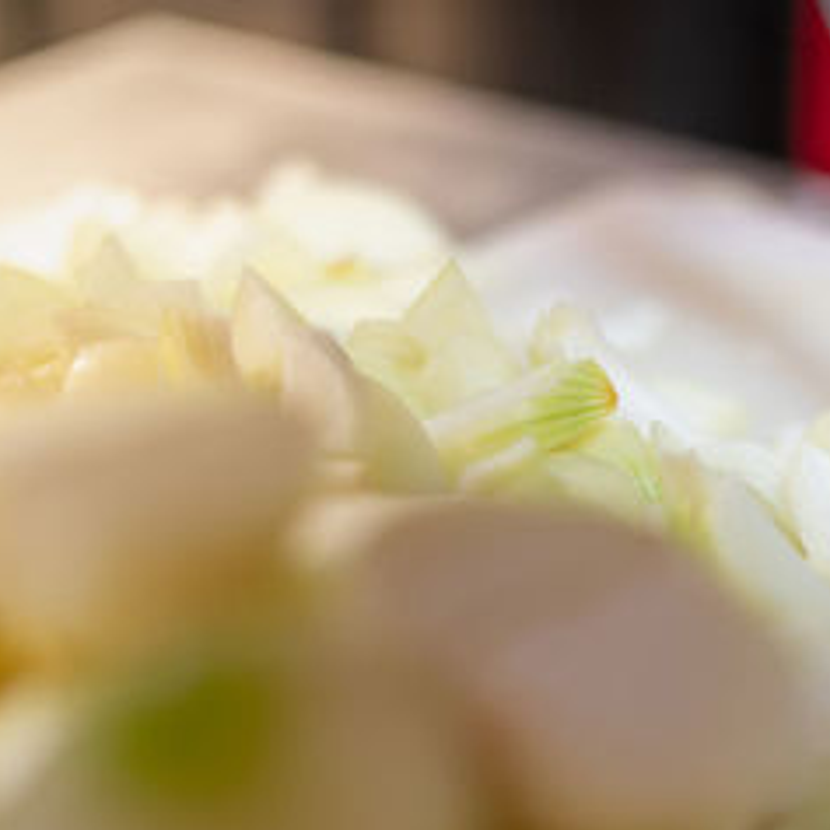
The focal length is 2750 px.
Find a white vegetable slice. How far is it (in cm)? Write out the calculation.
Location: (576, 649)
Edge pixels: (334, 516), (786, 793)
Size in pixels = sqrt((786 - 334)**2 + (793 - 516)**2) = 530 px
Physical size ~ 7.5 cm
Distance = focal length * physical size / size in pixels = 2750 * 7.5 / 530 = 38.9 cm
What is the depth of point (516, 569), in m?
0.399
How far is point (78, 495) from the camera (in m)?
0.369
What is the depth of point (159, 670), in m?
0.370
